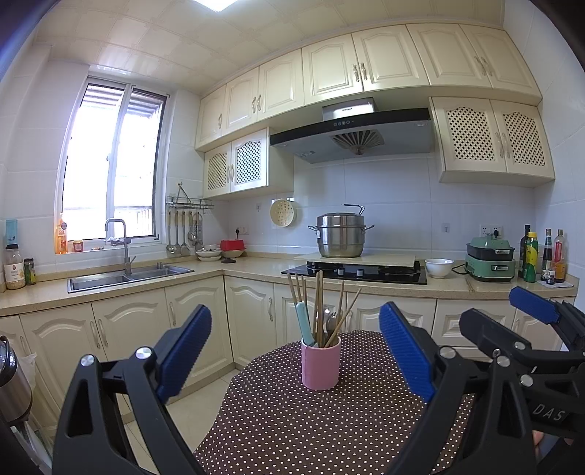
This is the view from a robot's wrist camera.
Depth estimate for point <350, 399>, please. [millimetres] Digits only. 361
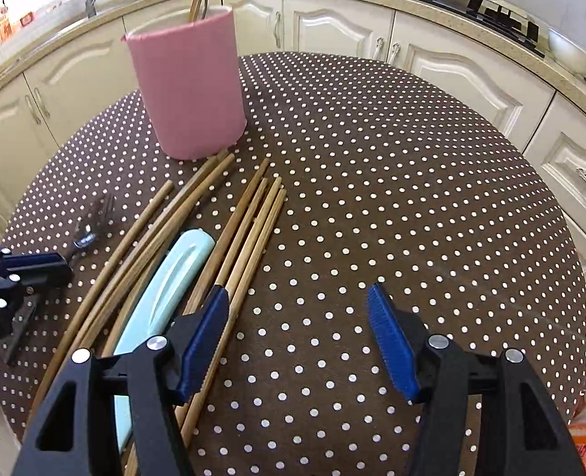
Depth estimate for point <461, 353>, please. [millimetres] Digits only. 67
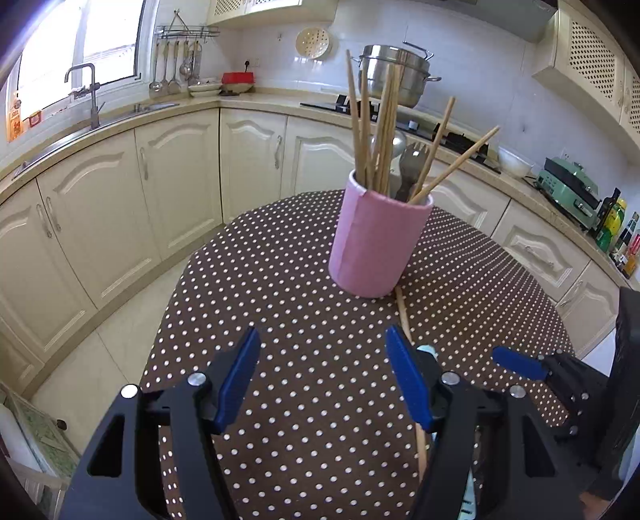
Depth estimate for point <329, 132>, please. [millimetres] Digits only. 751
